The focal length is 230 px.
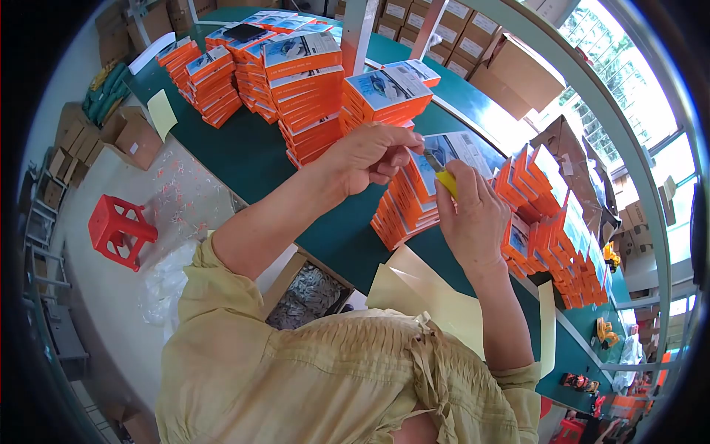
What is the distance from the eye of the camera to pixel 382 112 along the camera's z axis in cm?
31.0

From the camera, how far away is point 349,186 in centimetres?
23.2

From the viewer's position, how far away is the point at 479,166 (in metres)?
0.301

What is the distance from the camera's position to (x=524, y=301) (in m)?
0.618

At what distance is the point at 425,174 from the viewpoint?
28.5 cm

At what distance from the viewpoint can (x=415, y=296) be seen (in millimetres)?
566

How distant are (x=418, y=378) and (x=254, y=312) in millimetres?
180

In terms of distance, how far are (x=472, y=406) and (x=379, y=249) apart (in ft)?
1.449

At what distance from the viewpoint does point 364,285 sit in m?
0.563

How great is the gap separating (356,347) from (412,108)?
1.234 ft

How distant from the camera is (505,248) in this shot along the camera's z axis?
1.775ft

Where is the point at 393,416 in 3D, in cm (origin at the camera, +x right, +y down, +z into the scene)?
(2.6, 15.9, 14.7)

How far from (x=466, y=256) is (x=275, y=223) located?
0.685ft

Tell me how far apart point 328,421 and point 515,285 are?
741 millimetres

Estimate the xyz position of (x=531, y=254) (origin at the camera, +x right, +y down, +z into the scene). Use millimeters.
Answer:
(490, 63, 526)

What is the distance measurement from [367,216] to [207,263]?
0.431m

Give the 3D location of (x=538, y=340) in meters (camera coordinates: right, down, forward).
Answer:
(0.667, 0.410, 0.599)

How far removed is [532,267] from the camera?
553mm
